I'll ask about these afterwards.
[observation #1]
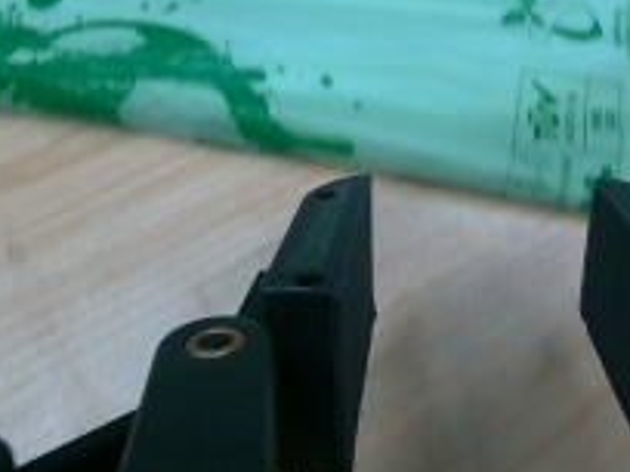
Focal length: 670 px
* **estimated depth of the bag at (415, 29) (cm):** 14.6
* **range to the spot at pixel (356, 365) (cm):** 8.6
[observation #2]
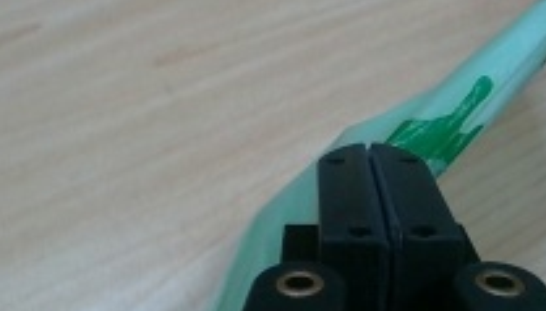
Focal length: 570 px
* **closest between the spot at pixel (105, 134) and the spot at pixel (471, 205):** spot at pixel (471, 205)
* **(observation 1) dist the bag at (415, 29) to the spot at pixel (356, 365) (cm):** 8.9
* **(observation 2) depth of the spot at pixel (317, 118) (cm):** 22.8
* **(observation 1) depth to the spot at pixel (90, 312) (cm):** 13.0
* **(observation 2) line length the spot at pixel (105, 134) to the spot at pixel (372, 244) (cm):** 17.2
